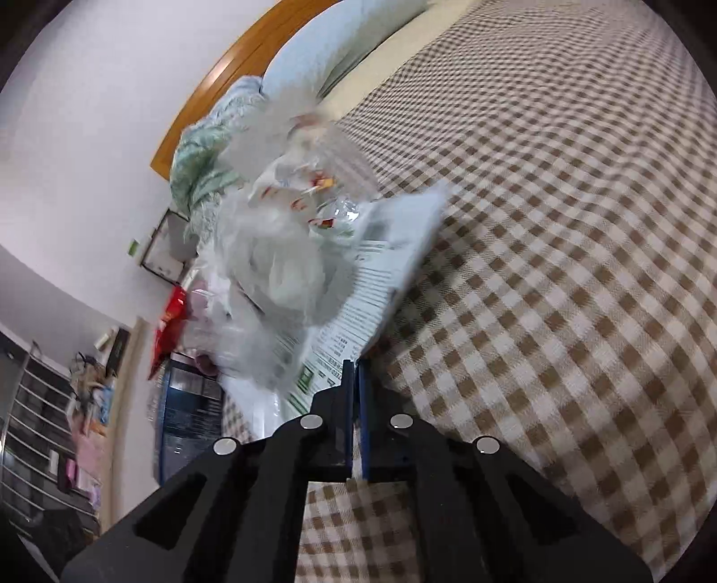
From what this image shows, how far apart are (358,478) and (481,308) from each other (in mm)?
89

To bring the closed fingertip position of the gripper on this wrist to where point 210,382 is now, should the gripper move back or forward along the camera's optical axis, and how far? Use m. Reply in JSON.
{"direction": "forward", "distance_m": 0.104}

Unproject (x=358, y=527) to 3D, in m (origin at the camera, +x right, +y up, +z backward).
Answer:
(0.001, -0.098, -0.088)

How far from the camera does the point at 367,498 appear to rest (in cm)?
9.4

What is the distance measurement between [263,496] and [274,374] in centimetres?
12.6

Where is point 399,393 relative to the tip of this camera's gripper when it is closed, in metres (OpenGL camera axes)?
(0.017, -0.004, 0.018)

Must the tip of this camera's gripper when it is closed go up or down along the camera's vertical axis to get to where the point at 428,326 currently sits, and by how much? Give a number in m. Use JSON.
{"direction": "up", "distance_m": 0.024}

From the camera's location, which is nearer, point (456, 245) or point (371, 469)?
point (371, 469)

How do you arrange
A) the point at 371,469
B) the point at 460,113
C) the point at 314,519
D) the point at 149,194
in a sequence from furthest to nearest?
the point at 149,194 > the point at 460,113 > the point at 314,519 > the point at 371,469

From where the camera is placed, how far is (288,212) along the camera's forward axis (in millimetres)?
143

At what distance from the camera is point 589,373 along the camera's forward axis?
61 millimetres

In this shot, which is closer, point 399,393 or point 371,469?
point 371,469

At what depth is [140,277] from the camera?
4.406 feet

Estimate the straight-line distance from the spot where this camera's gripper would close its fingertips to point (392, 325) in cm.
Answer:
2.8

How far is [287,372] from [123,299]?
1.629 metres

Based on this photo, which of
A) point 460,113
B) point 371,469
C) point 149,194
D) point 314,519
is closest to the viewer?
point 371,469

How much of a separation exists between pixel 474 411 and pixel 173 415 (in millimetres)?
242

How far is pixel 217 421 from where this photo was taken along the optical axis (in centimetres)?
22.1

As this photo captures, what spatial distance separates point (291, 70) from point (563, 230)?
1.056 m

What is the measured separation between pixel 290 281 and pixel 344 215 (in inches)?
2.14

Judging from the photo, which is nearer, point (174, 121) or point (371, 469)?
point (371, 469)

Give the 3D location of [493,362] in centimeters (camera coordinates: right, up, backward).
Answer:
(4.9, -2.3, -8.9)

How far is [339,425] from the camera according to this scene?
86mm

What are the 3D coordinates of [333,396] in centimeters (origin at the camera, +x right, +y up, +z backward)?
(-0.9, -3.8, -10.3)

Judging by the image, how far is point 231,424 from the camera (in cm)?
20.3

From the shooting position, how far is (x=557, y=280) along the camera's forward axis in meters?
0.082

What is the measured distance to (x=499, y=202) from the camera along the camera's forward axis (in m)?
0.117
